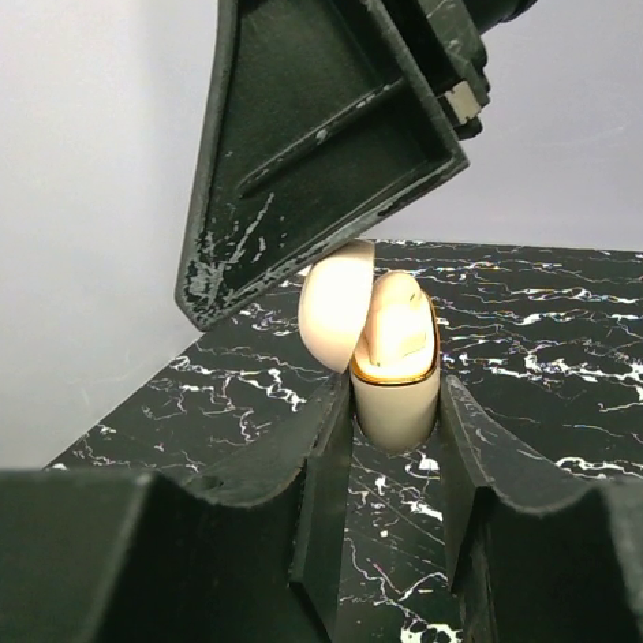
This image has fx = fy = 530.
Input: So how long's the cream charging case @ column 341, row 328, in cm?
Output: roughly 4.9 centimetres
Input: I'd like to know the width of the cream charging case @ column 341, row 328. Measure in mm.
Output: roughly 28 millimetres
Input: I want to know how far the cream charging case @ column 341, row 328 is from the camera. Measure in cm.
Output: roughly 12.3 centimetres
